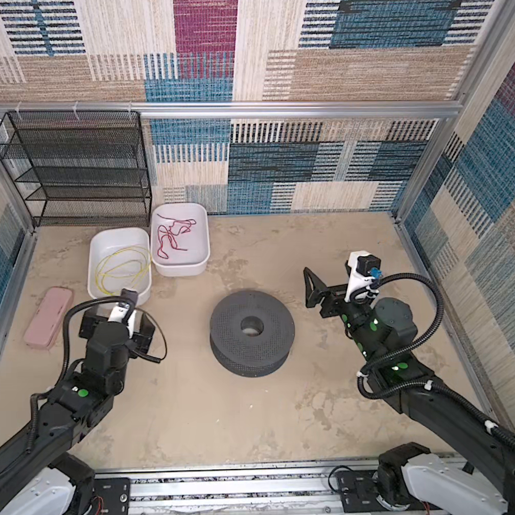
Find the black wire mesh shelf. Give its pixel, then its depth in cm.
(70, 168), 112.2 cm
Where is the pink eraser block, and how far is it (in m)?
(53, 306), 0.997 m
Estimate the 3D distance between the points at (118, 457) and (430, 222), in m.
1.044
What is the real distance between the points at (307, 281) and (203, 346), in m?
0.318
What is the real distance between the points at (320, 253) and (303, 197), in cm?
20.3
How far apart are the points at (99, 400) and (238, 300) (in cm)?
45.9
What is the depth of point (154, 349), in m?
0.944
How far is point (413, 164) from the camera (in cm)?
115.2
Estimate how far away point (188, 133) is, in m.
1.056
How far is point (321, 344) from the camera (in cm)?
95.8
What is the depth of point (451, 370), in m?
0.918
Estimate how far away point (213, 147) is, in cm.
109.3
